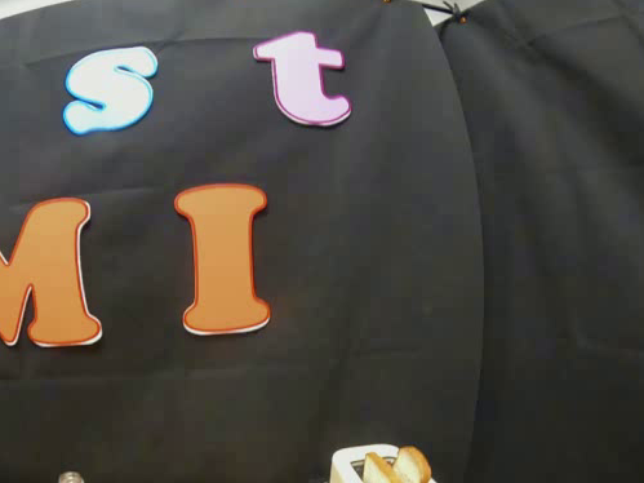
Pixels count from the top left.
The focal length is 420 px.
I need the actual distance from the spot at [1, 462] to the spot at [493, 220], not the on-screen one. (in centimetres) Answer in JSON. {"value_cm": 126.5}
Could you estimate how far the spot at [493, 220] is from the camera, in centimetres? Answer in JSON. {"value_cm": 89.1}
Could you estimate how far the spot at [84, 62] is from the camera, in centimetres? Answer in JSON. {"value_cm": 70.6}
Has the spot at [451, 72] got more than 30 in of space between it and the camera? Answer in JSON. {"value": true}
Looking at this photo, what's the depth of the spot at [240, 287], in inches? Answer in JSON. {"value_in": 29.8}
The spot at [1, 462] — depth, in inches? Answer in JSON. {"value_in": 21.9}
